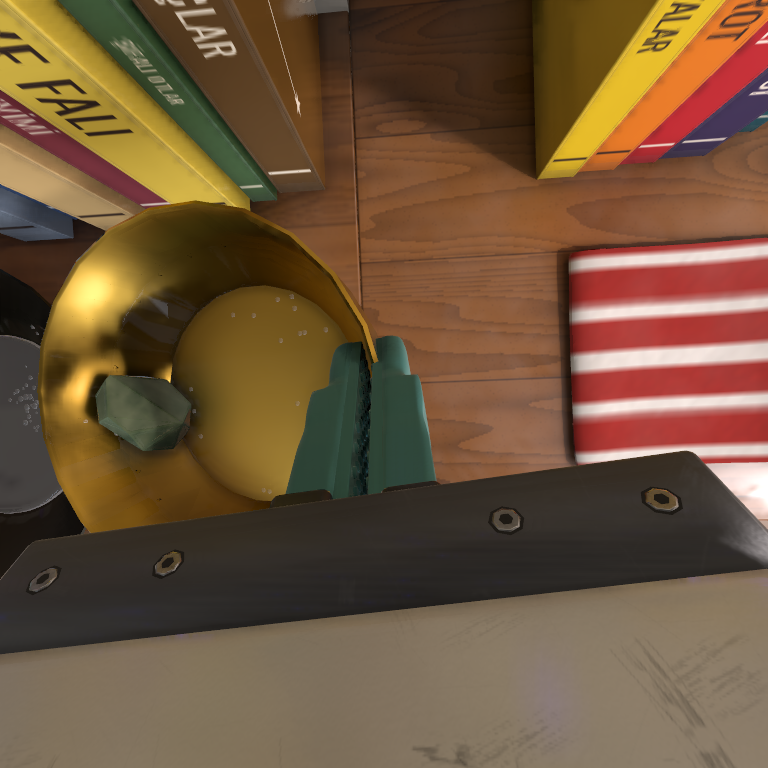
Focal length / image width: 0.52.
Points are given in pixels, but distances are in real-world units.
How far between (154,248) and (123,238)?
0.012m

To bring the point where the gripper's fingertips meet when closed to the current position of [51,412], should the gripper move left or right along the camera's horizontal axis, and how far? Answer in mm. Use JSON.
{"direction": "left", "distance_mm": 135}

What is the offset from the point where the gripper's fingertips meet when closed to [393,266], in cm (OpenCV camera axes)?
(1.1, -7.9, 15.3)

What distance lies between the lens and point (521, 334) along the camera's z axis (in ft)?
0.988

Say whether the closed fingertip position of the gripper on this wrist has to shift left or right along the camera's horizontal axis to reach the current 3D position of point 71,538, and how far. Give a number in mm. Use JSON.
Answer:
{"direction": "left", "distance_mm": 50}

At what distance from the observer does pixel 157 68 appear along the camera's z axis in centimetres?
17.0

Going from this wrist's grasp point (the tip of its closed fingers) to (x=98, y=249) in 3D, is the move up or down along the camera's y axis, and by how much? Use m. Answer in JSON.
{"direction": "up", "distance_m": 0.043}

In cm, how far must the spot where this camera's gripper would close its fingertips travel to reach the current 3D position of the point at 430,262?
17.5

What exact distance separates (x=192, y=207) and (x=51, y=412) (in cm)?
10.8

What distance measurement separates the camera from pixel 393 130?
0.301m

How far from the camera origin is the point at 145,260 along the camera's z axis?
17.2 centimetres

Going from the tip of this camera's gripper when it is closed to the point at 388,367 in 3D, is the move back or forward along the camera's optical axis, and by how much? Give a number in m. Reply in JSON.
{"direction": "back", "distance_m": 0.026}

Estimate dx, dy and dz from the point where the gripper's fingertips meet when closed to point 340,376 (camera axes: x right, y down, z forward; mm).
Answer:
(-9, 5, -25)

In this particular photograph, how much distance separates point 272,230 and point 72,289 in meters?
0.091

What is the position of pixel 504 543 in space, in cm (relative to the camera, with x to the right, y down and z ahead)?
(1.6, 2.1, 5.5)

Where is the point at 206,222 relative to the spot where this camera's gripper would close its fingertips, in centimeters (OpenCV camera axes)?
(-6.2, -5.2, 0.1)

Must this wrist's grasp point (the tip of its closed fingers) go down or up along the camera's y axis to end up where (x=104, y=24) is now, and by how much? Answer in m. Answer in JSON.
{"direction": "up", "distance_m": 0.120}

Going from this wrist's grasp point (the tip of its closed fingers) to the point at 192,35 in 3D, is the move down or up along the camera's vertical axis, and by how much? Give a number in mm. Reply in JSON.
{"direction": "up", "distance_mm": 127}

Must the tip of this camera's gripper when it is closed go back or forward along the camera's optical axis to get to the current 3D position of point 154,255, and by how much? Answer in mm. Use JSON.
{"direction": "forward", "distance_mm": 20}

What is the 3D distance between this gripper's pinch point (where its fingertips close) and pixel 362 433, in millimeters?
43
